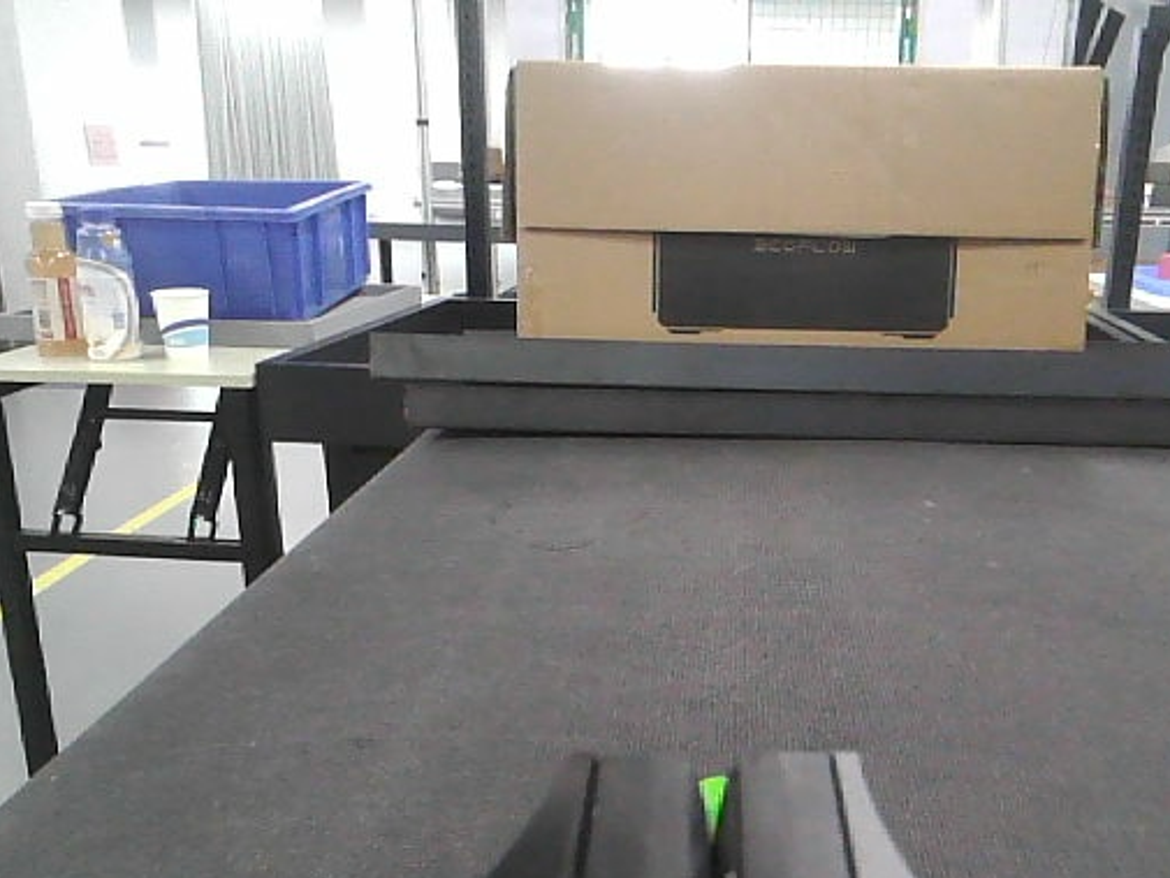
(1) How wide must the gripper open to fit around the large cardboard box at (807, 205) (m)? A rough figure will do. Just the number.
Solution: 0.22
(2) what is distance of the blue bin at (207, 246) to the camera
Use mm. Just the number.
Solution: 1659
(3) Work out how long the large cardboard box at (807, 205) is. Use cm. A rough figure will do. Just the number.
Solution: 49
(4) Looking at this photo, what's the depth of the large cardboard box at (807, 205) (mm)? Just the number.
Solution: 930
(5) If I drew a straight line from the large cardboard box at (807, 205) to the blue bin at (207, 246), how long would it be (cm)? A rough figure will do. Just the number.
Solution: 108
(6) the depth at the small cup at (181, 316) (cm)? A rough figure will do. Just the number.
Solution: 167
